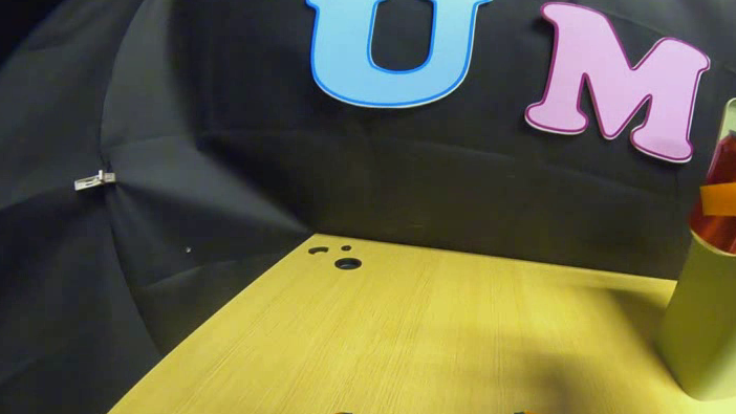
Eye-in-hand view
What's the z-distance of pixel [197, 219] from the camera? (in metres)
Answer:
0.704
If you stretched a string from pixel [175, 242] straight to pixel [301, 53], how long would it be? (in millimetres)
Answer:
520
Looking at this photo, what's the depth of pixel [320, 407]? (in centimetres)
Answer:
30.3
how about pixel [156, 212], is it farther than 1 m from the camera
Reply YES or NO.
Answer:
NO
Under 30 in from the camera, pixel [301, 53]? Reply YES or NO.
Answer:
YES
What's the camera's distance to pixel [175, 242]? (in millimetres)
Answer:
685
